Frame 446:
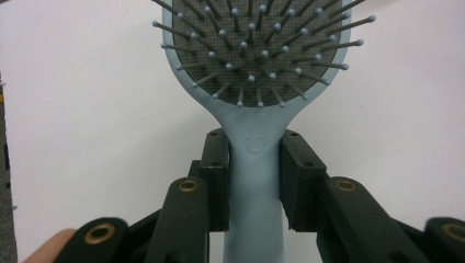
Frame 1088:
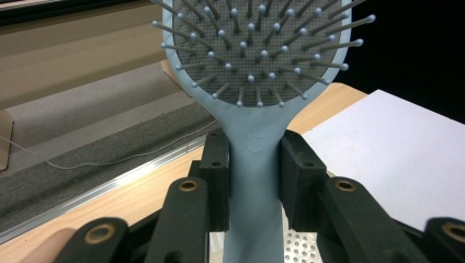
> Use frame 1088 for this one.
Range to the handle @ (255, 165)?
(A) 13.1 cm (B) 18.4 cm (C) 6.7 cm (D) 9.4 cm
D
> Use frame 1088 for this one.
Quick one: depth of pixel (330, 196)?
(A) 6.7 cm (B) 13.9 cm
A
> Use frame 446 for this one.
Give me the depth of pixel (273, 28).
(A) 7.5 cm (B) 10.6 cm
A
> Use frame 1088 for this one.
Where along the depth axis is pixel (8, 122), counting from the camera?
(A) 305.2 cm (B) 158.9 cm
B
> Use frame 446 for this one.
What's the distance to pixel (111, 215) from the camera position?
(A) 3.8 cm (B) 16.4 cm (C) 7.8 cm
B
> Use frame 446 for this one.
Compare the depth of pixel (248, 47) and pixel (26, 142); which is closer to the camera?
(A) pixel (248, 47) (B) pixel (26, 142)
A
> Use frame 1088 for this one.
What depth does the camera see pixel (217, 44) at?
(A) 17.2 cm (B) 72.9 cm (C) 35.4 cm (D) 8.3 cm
D
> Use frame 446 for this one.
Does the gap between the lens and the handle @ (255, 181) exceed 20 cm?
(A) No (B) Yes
A
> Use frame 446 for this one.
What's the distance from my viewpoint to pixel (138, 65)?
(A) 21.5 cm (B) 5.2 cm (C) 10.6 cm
A
